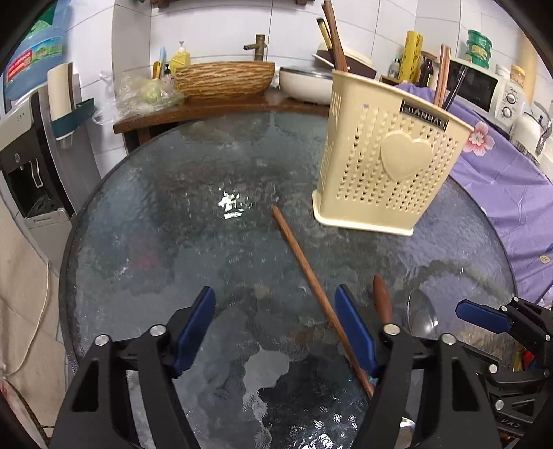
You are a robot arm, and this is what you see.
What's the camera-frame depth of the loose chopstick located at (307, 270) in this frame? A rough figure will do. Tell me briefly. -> The loose chopstick located at (307, 270) sits about 18 centimetres away.
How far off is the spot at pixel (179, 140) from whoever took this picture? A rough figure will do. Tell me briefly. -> Roughly 37 centimetres.
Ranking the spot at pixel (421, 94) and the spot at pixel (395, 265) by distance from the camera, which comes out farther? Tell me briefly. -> The more distant is the spot at pixel (421, 94).
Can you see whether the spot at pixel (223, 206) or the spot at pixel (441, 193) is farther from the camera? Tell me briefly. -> The more distant is the spot at pixel (441, 193).
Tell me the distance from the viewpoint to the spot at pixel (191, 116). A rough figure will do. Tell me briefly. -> Estimated at 56 centimetres.
